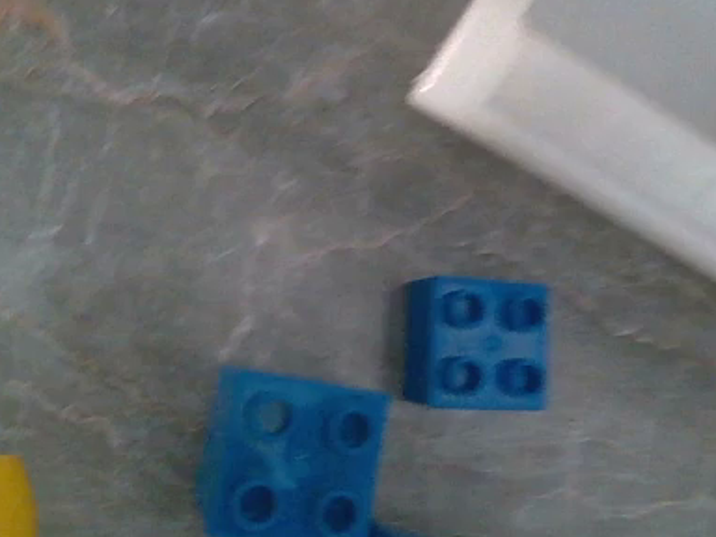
Coming at the blue lego @ [476, 329] from the same side as the blue brick @ [289, 468]: is that the left or right in the camera image?
left

Suppose the image is mirrored top-to-bottom; is the blue brick @ [289, 468] then positioned higher in it than the blue lego @ [476, 329]?
yes

If I want to set a napkin beside the blue brick @ [289, 468] on the side facing the blue lego @ [476, 329], which side of the blue brick @ [289, 468] is that in the image, right or left?
right

A scanner reads this picture one horizontal line at a time, beginning with the top line. Which of the blue brick @ [289, 468] or the blue lego @ [476, 329] does it reach first?
the blue lego

